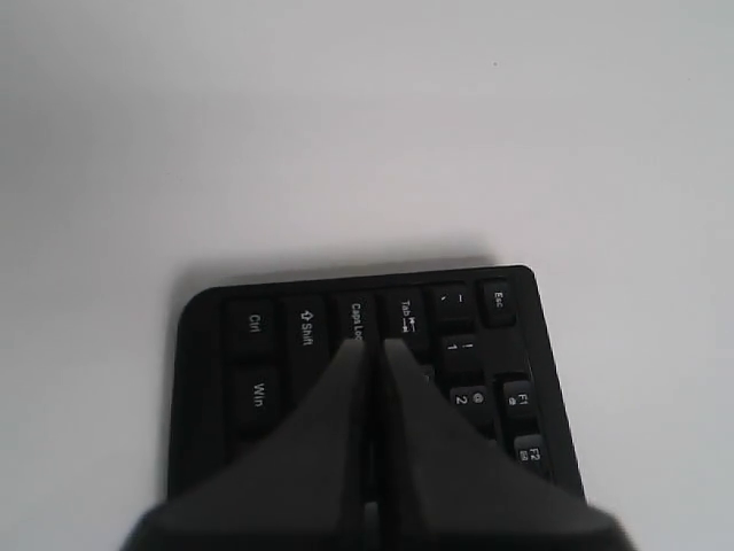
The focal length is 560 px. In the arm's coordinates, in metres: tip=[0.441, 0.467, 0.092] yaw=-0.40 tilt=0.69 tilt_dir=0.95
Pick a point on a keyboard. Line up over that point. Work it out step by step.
Keyboard: pixel (256, 344)
Going straight down, the gripper lands at: (317, 422)
Gap right in the image ≈ -0.025 m
Gap up in the image ≈ 0.025 m
Image right, in the arm's axes = (cos(yaw), sin(yaw)) = (cos(-0.40), sin(-0.40)) = (0.921, -0.389)
Image up, in the arm's axes = (-sin(yaw), cos(yaw)) = (0.389, 0.921)
Move = gap right × image right + gap up × image up = -0.025 × (0.921, -0.389) + 0.025 × (0.389, 0.921) = (-0.013, 0.033) m
New position = tip + move = (0.441, 0.467) + (-0.013, 0.033) = (0.428, 0.500) m
Length of the move = √((-0.013)² + 0.033²) = 0.035 m
Lined up already (within 0.02 m)? 0.035 ≥ 0.02, so no
